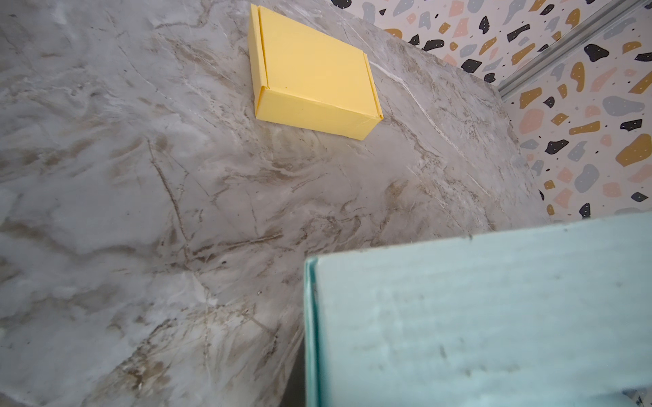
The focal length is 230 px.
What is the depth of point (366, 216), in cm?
28.3
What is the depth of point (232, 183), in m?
0.22
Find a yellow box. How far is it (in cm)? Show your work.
Location: (311, 74)
Opposite edges: (303, 127), (322, 33)
Span in the image = √((322 − 303)² + (127 − 33)²) = 96 px
Real span ≈ 11.1 cm
Depth = focal length × real span ÷ span in the image = 230 × 11.1 ÷ 96 = 26.6 cm
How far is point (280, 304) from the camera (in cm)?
20.6
